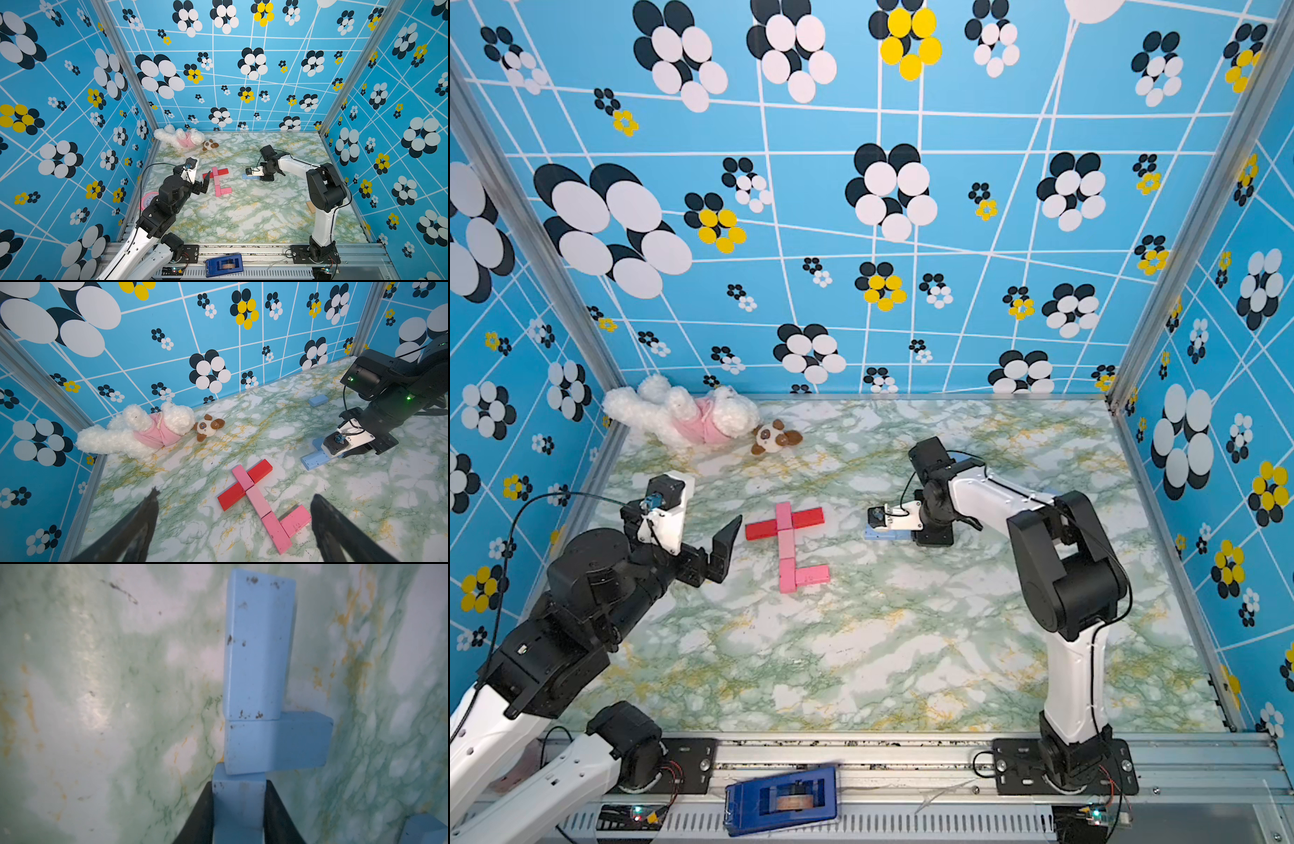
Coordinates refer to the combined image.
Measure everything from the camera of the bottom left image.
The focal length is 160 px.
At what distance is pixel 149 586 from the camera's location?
0.234 ft

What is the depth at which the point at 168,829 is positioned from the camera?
0.101 meters

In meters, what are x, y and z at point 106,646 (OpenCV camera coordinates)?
(-0.059, -0.024, 0.073)

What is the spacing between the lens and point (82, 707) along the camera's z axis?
7.6cm

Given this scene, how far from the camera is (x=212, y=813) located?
0.084m

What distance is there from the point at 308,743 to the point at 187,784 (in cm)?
7.6

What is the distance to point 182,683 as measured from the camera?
8.3cm

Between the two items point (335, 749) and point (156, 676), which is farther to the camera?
point (335, 749)

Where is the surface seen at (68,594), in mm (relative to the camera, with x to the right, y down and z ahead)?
(-70, -42, 66)

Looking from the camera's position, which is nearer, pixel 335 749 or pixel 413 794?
pixel 335 749

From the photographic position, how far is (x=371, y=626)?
0.326 feet

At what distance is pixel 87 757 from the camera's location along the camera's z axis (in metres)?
0.081

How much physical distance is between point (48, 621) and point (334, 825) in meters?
0.222

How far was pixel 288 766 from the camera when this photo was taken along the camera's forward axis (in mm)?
90

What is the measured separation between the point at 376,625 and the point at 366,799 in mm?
131

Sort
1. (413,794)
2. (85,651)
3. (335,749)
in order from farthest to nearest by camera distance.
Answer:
(413,794)
(335,749)
(85,651)

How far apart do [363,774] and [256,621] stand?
143 mm
